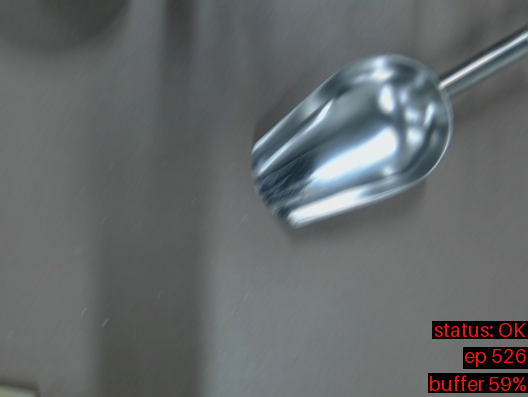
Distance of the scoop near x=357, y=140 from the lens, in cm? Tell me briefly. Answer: Approximately 33.7cm.
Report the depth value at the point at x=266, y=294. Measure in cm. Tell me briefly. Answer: It's about 36.0cm away.
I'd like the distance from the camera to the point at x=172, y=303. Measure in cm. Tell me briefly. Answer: It's 35.9cm away.
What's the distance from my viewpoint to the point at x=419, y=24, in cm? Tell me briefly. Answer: About 36.1cm from the camera.
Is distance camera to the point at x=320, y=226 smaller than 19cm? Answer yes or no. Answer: No.
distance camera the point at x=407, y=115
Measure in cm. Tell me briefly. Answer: It's roughly 33.3cm from the lens.
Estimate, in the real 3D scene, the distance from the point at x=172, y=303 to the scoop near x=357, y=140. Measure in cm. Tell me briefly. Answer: 19.5cm or so.
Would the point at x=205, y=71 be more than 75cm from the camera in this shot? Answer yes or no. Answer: No.
